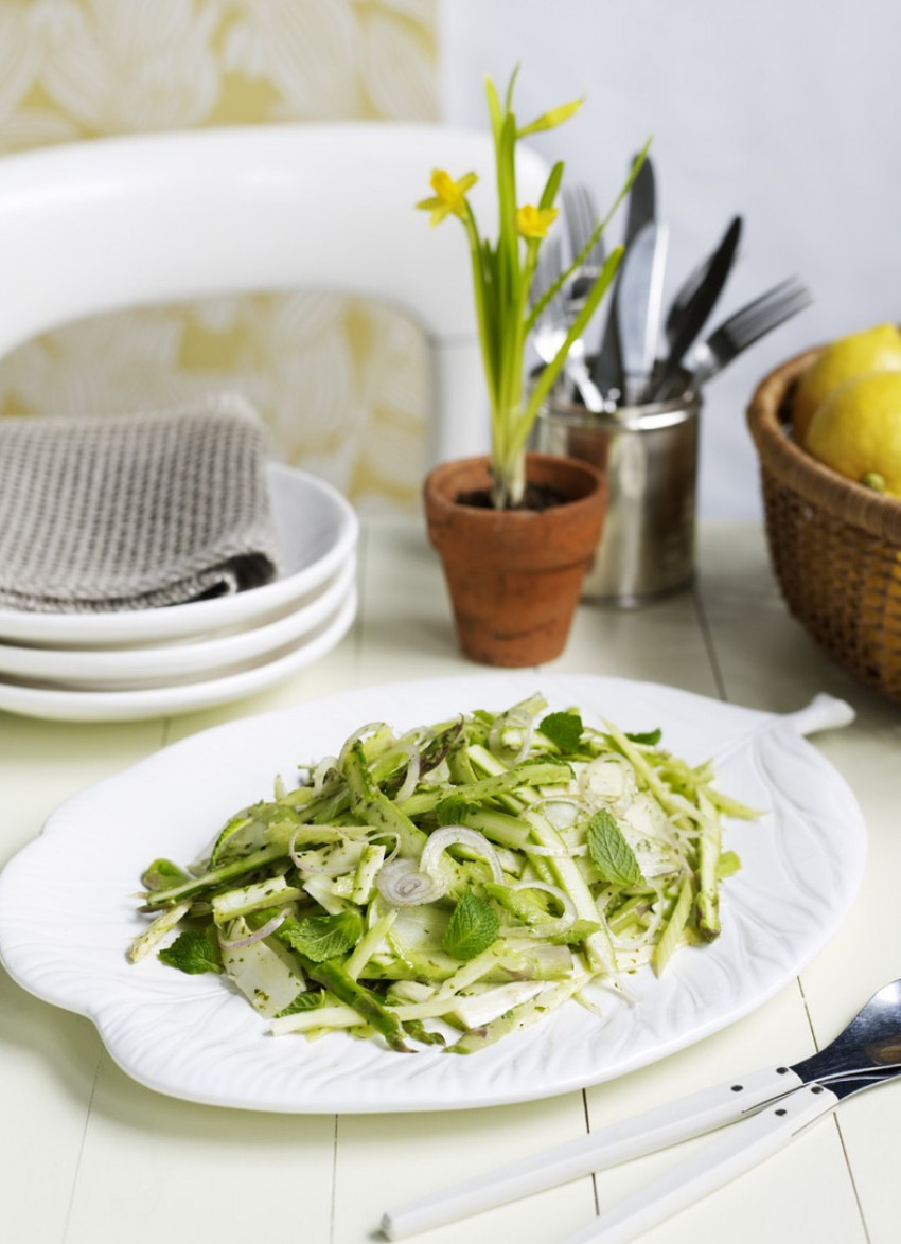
please estimate depth for the knife blade at (x=612, y=333)
Reply in plain English.
Estimated at 1.165 m.
please estimate depth for the spot at (x=816, y=602)
Reply in plain English.
Estimated at 1.075 m.
please estimate depth for the terracotta flower pot at (x=515, y=556)
Reply in plain English.
Estimated at 1.090 m.
please estimate depth for the salad on platter at (x=453, y=877)
Reply in plain English.
Estimated at 0.876 m.
please estimate depth for the sliced shallot ring at (x=463, y=840)
Reply in plain English.
Estimated at 0.886 m.
please estimate depth for the spot at (x=677, y=1007)
Reply in plain English.
Estimated at 0.852 m.
ok so the spot at (x=41, y=783) and the spot at (x=200, y=1032), which one is further away from the camera in this shot
Reply in plain English.
The spot at (x=41, y=783) is further away.
How much distance lies between the knife blade at (x=612, y=333) and the spot at (x=816, y=602), point to point? Reply in plain English.
About 0.194 m apart.
